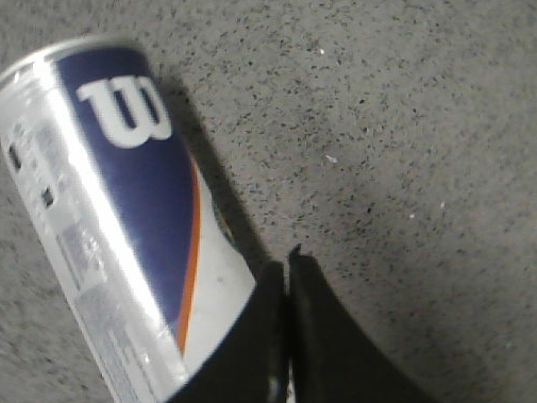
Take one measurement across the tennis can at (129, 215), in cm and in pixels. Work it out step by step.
True size ≈ 6.6 cm
Endpoints: (47, 256), (204, 179)
Size in pixels = √((204 - 47)² + (256 - 179)²) = 175 px
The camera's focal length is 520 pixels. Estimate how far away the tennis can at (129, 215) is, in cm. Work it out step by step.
Distance from the camera = focal length × true size / size in pixels = 520 × 6.6 / 175 = 19.6 cm
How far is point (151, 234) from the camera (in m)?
0.189
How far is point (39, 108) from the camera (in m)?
0.192
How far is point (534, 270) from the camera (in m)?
0.280
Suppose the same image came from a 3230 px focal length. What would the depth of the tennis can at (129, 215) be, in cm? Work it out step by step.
Distance from the camera = focal length × true size / size in pixels = 3230 × 6.6 / 175 = 121.8 cm
